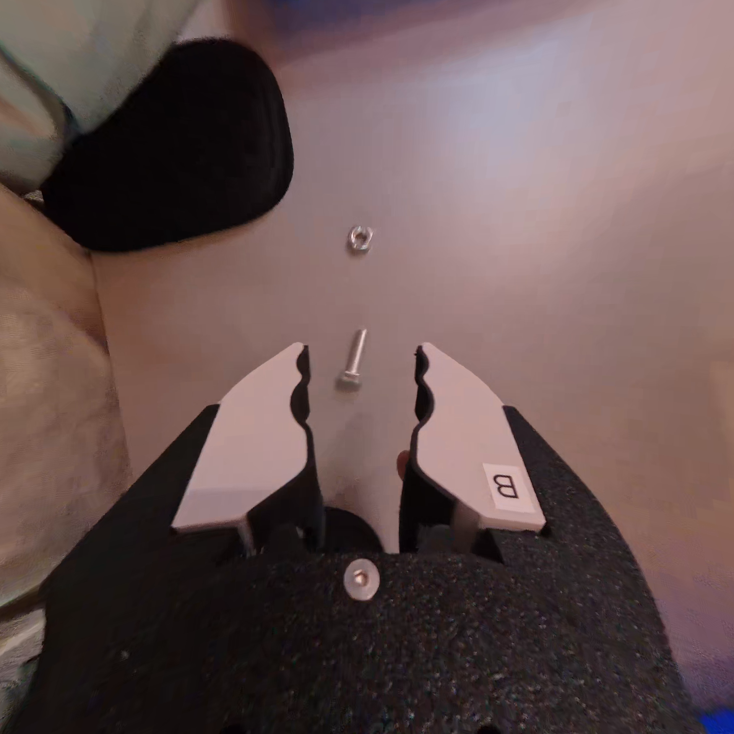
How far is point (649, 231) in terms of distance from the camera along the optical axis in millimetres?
209

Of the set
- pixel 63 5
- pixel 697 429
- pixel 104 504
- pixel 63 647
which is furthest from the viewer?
pixel 104 504

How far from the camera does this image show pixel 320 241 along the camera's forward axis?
0.737 ft

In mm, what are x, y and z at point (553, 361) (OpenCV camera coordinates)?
(129, -4, 213)

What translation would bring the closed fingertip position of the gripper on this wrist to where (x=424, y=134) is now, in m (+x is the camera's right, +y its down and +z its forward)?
(0.043, -0.157, 0.075)

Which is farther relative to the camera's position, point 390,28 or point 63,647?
point 390,28

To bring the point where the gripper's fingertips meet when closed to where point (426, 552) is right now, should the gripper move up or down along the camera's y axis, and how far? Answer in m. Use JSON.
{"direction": "down", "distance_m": 0.043}

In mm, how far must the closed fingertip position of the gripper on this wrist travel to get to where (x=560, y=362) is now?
152

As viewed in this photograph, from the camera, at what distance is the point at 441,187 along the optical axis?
21.9 centimetres

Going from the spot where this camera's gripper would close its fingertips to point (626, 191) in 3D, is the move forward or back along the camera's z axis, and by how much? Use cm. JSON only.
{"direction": "forward", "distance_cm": 6.6}

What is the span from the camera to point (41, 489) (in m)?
0.194

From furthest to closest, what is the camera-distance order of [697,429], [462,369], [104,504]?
[104,504] → [697,429] → [462,369]

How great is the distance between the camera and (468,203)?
8.57 inches

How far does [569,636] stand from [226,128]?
28.9 centimetres

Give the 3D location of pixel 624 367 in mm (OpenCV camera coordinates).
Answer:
(175, 1, 210)

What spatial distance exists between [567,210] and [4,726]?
2.296ft

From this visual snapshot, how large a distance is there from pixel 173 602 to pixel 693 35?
0.394m

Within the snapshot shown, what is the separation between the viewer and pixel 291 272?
226 mm

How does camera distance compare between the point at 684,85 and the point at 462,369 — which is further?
the point at 684,85

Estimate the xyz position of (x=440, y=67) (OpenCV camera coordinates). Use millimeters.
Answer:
(52, -213, 219)

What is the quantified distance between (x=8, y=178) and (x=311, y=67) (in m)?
0.215

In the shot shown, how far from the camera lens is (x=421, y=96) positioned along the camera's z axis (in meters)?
0.220

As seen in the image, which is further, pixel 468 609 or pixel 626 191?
pixel 626 191

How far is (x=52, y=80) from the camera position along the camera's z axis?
0.165 meters

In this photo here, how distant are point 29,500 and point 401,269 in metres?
0.278

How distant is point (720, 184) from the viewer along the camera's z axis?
0.206 metres

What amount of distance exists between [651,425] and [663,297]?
0.087m
